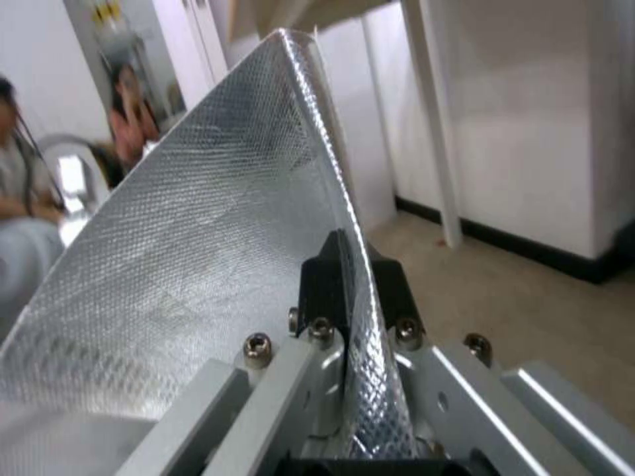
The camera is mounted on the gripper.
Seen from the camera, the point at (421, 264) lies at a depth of 1.2 m.
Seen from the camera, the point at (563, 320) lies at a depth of 0.8 m.
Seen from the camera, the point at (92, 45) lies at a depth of 3.3 m.
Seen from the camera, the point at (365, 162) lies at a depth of 1.5 m.
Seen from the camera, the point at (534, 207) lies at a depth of 0.9 m.
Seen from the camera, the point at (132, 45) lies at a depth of 3.8 m.
